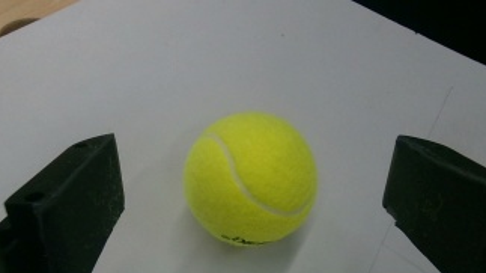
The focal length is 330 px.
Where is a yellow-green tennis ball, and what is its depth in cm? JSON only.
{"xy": [250, 166], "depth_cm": 13.4}
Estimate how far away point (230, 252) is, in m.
0.177
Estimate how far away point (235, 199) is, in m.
0.135
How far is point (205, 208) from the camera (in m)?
0.145
